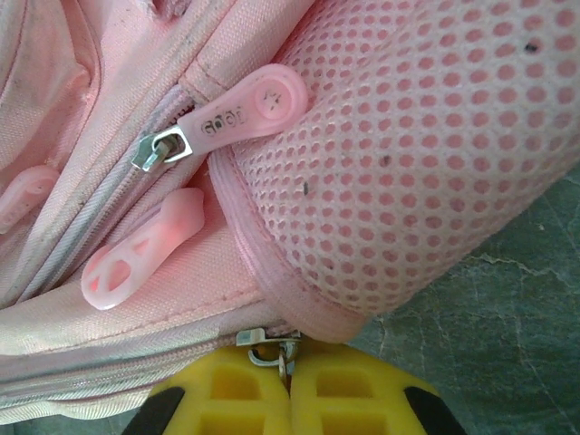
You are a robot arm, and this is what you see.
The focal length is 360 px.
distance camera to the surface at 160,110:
0.079m
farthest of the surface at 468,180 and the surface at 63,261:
the surface at 63,261
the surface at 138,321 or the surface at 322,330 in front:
the surface at 322,330
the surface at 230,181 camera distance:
0.080m
